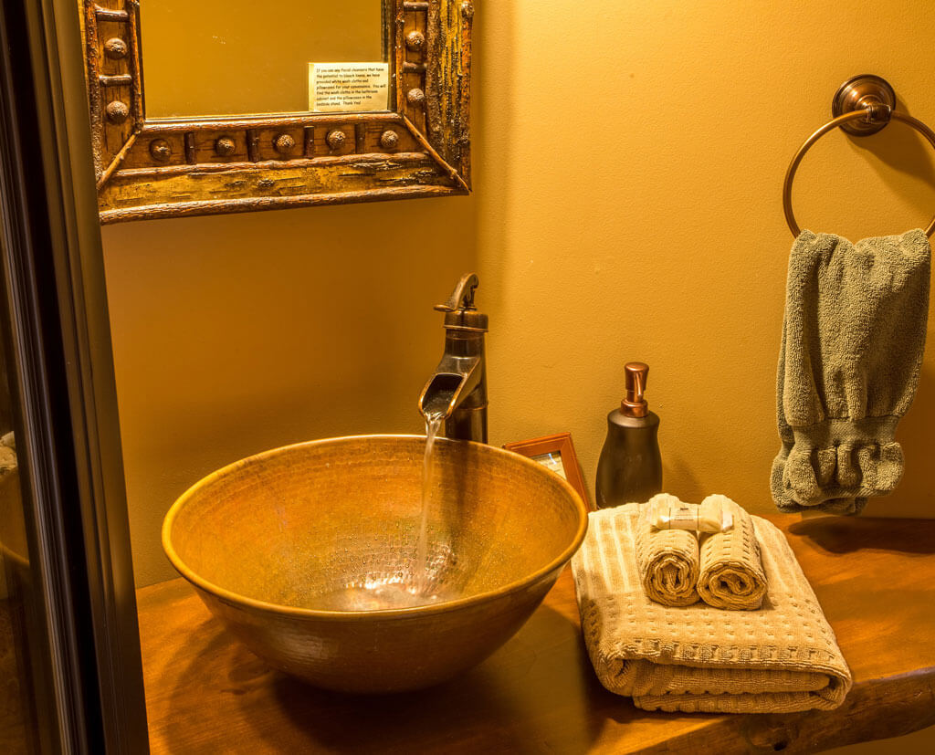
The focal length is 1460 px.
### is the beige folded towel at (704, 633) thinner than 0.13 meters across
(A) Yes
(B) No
(B) No

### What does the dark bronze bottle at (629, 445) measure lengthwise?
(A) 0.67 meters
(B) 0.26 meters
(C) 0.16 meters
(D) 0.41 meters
(C) 0.16 meters

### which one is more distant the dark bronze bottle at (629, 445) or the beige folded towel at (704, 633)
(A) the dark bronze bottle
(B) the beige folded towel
(A) the dark bronze bottle

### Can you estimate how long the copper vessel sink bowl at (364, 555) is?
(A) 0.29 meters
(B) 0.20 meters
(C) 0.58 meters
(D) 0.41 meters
(D) 0.41 meters

